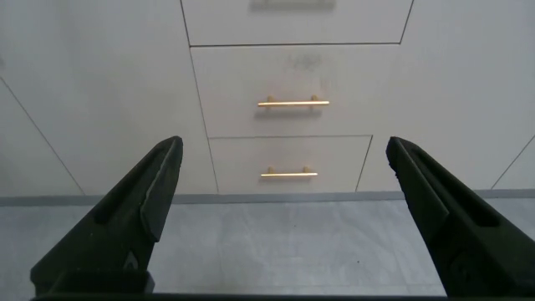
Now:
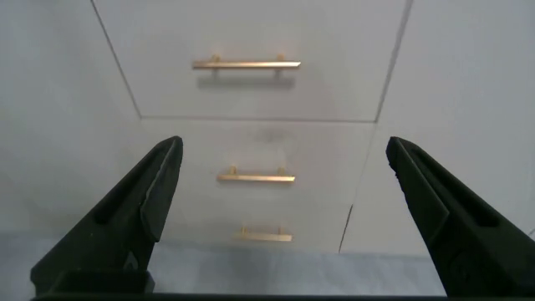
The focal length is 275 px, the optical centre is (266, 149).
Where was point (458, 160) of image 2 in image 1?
[462, 81]
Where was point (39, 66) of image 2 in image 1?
out of view
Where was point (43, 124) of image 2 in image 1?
[99, 57]
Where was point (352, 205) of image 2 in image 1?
[372, 135]
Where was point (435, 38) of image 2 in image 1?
out of view
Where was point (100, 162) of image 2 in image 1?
[147, 99]
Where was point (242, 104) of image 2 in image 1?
[288, 27]
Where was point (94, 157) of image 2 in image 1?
[142, 93]
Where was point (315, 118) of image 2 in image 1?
[349, 39]
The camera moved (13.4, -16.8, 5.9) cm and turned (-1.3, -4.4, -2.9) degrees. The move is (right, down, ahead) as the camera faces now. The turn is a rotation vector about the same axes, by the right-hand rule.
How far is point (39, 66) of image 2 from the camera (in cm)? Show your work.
In image 1: out of view, so can't triangulate
Depth ≈ 41.6 cm
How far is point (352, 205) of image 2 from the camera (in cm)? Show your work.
In image 1: (372, 135)
Lens distortion: small
Without the rotation = (372, 135) rotated by (1.3, 4.4, 2.9) degrees = (398, 134)
Shift in y = 134 - 205 = -71 px
Pixels from centre = 134 - 149 = -15 px
Depth = (focal length × move down - pixels from centre × move ahead) / shift = (275 × (-16.8) - (-15) × 5.9) / (-71) = (-4620 - (-88.5)) / (-71) = -4531.5 / (-71) = 63.8 cm
